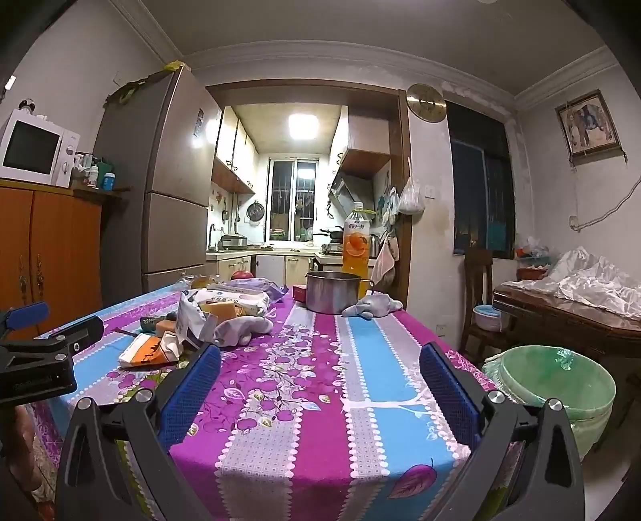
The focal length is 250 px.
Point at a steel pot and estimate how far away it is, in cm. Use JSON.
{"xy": [332, 291], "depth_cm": 56.7}
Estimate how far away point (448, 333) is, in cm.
164.4
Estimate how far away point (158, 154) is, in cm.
78.6
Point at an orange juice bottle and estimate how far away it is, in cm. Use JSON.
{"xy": [357, 225], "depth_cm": 71.7}
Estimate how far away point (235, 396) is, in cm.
23.2
